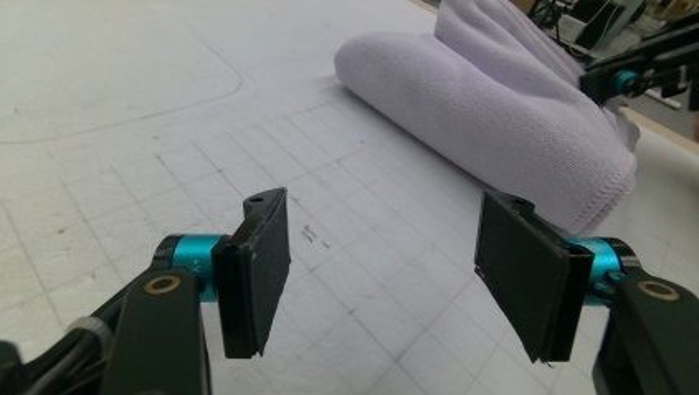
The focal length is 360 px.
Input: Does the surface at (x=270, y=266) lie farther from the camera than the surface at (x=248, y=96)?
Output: no
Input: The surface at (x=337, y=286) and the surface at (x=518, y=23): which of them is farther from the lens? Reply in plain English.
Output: Comparing the surface at (x=518, y=23) and the surface at (x=337, y=286), the more distant object is the surface at (x=518, y=23).
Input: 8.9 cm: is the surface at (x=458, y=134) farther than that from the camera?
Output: yes
